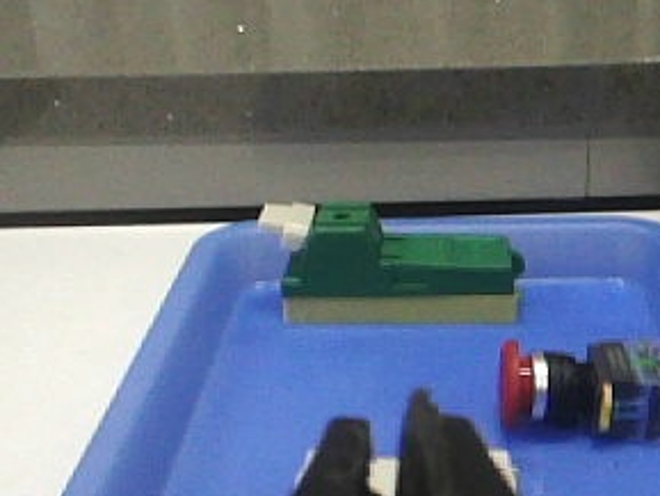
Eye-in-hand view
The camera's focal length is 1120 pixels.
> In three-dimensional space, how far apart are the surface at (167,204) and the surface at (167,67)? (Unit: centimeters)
8.6 centimeters
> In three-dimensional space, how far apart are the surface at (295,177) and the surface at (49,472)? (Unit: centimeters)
28.2 centimeters
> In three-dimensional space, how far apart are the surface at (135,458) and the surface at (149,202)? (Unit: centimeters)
30.0 centimeters
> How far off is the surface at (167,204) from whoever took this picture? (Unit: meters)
0.710 meters
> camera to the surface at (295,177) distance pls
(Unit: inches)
27.4 inches
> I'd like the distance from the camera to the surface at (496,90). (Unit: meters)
0.660 meters
